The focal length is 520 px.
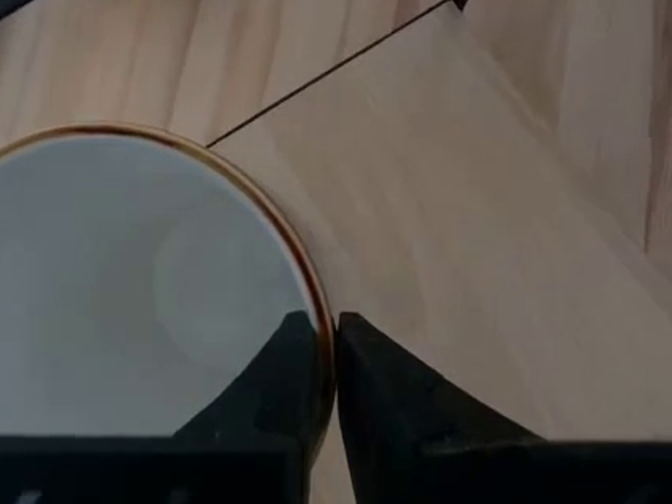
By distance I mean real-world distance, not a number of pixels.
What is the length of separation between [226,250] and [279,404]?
2.53 inches

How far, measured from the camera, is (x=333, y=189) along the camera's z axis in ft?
0.75

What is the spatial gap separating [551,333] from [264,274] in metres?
0.14

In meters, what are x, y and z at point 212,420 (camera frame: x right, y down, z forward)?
(-0.015, 0.021, 0.062)

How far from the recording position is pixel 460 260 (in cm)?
22.4

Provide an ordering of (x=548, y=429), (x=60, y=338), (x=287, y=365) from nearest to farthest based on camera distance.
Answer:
(x=287, y=365) → (x=60, y=338) → (x=548, y=429)

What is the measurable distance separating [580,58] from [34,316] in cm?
28.1

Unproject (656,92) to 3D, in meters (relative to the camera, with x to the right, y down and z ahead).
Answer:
(0.161, -0.081, 0.277)

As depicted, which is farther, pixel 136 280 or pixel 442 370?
pixel 442 370

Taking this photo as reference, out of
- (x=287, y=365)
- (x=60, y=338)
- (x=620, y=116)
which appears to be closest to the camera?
(x=287, y=365)

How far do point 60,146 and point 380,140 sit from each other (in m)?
0.16

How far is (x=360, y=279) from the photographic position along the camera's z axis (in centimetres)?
22.2

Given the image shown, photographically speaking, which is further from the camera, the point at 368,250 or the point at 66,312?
the point at 368,250

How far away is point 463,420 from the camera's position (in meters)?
0.07

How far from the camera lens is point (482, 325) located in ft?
0.72

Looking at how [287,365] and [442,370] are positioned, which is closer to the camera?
[287,365]

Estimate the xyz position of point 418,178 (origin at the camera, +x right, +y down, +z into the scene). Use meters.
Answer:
(0.035, -0.032, 0.230)

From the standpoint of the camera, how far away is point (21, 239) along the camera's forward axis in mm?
111

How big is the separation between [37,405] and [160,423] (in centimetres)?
2.9

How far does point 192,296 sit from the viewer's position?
0.425ft

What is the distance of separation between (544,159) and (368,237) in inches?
3.27

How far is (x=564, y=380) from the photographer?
0.22 metres

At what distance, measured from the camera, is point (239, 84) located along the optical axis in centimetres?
28.0
